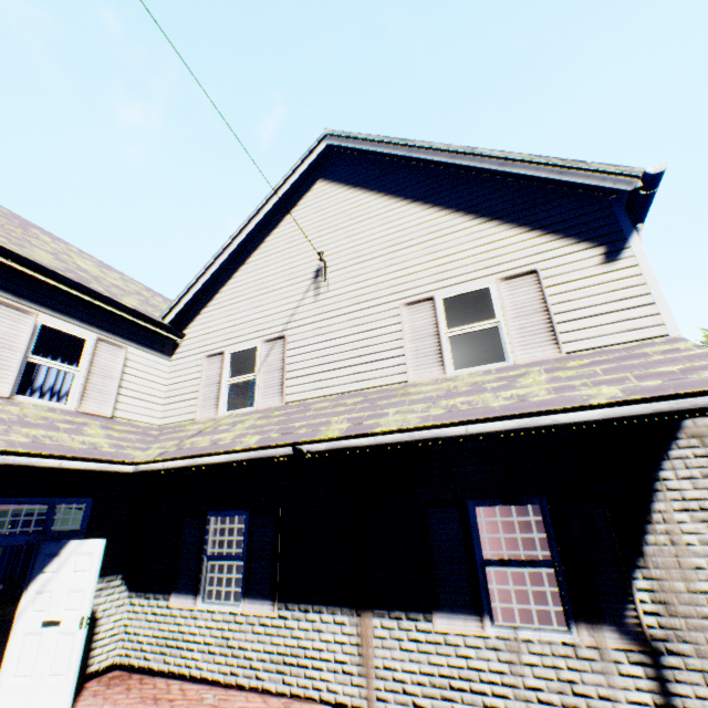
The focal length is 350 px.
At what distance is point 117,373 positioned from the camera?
7723 mm

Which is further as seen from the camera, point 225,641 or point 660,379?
point 225,641

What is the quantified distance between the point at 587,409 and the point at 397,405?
7.99ft

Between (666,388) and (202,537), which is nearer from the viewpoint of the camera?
(666,388)

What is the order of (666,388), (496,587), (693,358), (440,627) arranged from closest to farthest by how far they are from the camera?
(666,388)
(693,358)
(440,627)
(496,587)

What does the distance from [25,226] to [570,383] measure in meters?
13.9

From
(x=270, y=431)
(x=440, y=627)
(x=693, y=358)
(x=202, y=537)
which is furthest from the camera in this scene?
(x=202, y=537)

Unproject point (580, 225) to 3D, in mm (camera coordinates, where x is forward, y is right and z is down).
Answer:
(5875, 3754, -2139)

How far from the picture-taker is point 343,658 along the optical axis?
5.14 m

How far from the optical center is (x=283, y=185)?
29.6 ft

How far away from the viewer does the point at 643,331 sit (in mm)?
4977

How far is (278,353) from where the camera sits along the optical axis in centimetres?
768

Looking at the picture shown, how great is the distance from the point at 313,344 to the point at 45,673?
657 cm

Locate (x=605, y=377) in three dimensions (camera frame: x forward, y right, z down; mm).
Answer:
(4297, 3055, 289)

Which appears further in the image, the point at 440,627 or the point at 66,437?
the point at 66,437

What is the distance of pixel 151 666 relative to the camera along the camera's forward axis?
6402 mm

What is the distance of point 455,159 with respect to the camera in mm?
6953

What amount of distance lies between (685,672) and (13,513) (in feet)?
62.6

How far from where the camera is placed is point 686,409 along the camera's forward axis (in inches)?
134

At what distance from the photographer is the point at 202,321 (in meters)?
9.17

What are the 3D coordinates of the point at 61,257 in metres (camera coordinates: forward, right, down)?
(8.82, -7.29, -2.41)

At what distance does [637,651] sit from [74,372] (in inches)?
385

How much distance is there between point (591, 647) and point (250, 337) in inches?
299
